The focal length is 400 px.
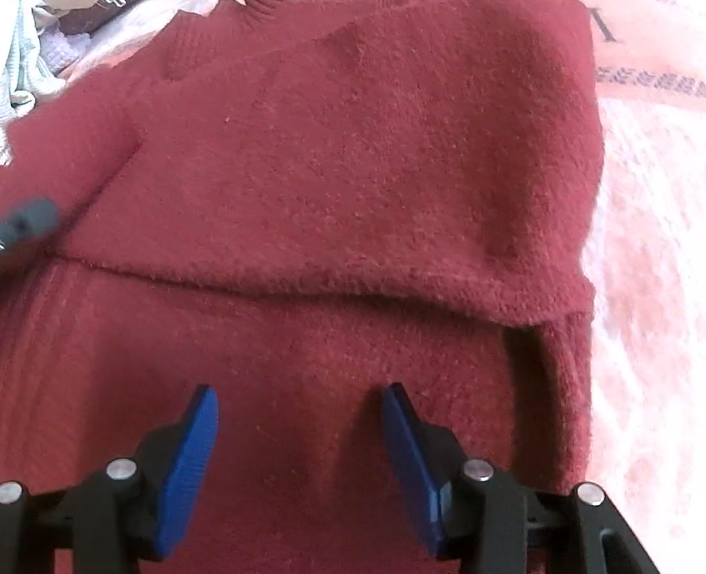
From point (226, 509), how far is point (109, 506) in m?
0.076

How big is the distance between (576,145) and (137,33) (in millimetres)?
456

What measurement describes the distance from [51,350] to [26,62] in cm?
41.9

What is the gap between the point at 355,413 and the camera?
0.124 meters

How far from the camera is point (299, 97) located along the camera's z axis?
0.186 m

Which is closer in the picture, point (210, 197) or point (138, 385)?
point (138, 385)

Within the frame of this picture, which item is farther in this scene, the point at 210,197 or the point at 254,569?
the point at 210,197

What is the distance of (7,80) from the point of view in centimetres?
29.3

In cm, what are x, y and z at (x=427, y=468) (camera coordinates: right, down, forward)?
(1.7, 3.9, 8.0)

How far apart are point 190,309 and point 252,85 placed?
13.4 centimetres

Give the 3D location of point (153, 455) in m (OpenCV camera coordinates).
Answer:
(-0.045, 0.039, 0.078)

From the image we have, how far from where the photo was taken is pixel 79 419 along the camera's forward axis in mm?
154

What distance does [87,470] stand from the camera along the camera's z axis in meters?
0.142

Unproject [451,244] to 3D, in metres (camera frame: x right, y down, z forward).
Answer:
(0.033, -0.014, 0.130)

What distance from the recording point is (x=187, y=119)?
21.1 centimetres

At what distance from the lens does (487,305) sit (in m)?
0.116

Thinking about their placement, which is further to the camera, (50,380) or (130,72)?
(130,72)

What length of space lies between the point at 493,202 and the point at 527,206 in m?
0.013

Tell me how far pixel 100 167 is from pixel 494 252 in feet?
0.726

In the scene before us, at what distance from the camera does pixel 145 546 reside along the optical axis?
5.6 cm

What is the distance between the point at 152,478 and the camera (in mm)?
70

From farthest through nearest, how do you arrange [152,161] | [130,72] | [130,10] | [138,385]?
[130,10]
[130,72]
[152,161]
[138,385]

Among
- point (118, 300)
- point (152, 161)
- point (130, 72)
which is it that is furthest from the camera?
point (130, 72)
